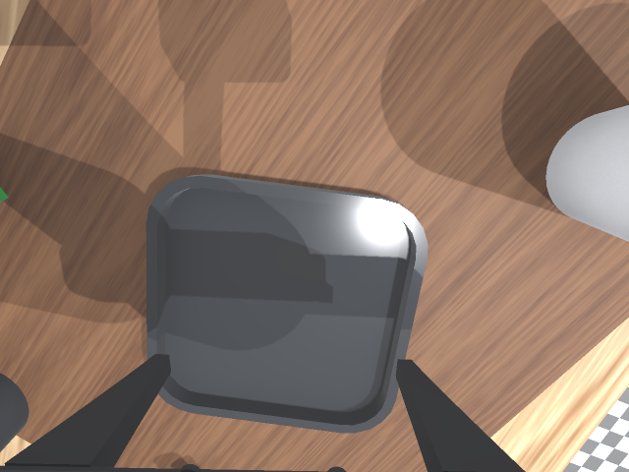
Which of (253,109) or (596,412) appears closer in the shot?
(253,109)

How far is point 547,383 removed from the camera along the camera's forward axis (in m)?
0.18

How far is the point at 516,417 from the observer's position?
189 mm

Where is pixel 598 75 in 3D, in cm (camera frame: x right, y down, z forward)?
(12.5, -7.1, 14.2)

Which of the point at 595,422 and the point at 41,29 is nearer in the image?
the point at 41,29

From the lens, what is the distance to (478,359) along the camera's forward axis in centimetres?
17.8

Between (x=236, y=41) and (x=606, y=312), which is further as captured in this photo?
(x=606, y=312)

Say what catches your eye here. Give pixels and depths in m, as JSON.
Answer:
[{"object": "tray", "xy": [281, 300], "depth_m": 0.171}]

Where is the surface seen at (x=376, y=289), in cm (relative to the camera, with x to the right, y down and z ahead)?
(3.2, 2.8, 16.7)

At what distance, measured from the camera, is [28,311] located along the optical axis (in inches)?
7.14

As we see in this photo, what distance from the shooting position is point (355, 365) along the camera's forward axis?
0.18 metres

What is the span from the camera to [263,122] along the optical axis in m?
0.15

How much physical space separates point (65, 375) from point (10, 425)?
38mm

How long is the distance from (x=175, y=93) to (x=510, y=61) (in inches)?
5.96

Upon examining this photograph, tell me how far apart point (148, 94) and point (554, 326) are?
0.23 meters

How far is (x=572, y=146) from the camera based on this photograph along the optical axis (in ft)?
0.45

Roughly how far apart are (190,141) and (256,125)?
0.108 ft

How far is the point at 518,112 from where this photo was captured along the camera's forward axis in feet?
0.48
